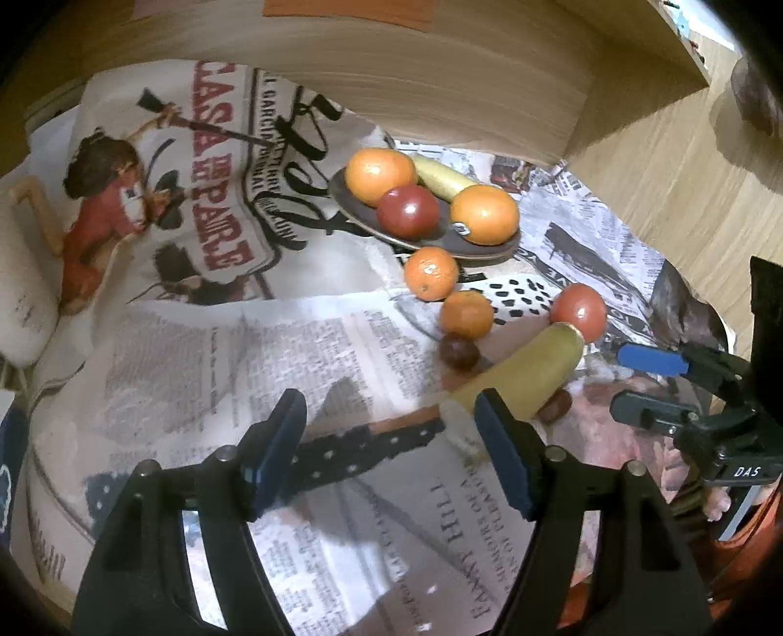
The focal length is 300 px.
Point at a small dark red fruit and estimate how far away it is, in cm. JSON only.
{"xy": [409, 213], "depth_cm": 21.8}
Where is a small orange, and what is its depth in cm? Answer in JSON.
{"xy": [430, 270], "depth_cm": 19.3}
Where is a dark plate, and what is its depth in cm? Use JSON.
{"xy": [444, 237], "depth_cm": 26.3}
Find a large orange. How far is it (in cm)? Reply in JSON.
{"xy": [373, 170], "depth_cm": 23.5}
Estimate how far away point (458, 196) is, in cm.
24.7
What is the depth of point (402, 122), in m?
0.35
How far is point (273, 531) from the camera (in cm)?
9.3
